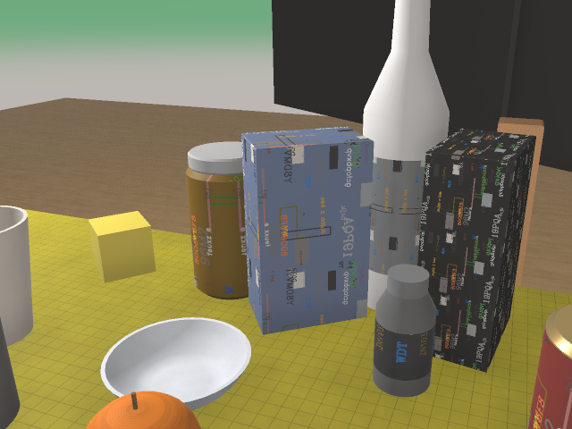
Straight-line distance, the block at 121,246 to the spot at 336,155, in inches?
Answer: 10.5 inches.
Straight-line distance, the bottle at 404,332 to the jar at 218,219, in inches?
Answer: 8.3 inches.
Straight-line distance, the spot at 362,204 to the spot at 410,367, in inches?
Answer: 5.7 inches.
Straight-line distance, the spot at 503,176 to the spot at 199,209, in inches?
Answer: 10.8 inches.
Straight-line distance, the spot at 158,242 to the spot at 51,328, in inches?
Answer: 7.8 inches.
